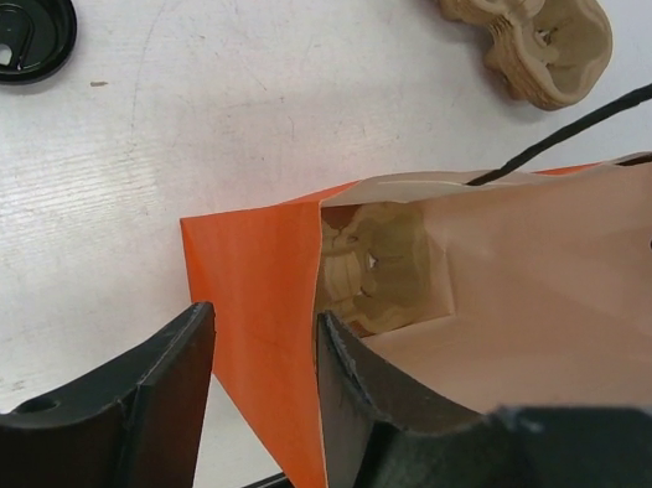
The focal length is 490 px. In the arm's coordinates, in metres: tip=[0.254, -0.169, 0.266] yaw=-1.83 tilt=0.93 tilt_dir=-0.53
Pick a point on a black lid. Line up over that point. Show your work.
Black lid: at (0, 13)
Where the gripper would land: (169, 281)
Gap right in the image ≈ -0.120 m
Gap up in the image ≈ 0.187 m
Image right, in the arm's axes = (cos(yaw), sin(yaw)) = (cos(-1.83), sin(-1.83)) = (-0.256, -0.967)
Image up, in the arm's axes = (-sin(yaw), cos(yaw)) = (0.967, -0.256)
Move = gap right × image right + gap up × image up = -0.120 × (-0.256, -0.967) + 0.187 × (0.967, -0.256) = (0.212, 0.068) m
New position = tip + move = (0.254, -0.169) + (0.212, 0.068) = (0.466, -0.101) m
Length of the move = √(0.212² + 0.068²) = 0.223 m
Lined up before moving (within 0.02 m)? 0.223 ≥ 0.02, so no
